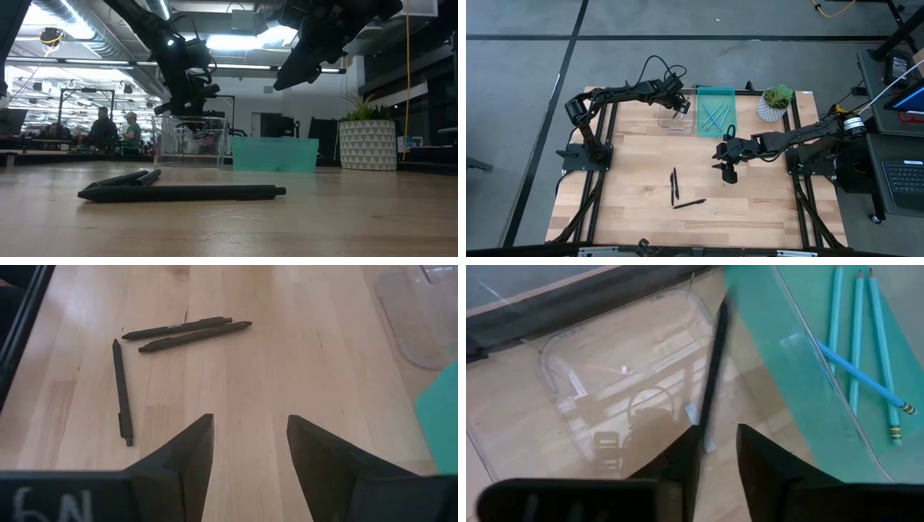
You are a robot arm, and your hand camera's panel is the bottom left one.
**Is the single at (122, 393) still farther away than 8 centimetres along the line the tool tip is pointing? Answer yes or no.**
yes

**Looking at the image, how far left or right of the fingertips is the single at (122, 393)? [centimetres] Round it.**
Probably 14 centimetres to the left.

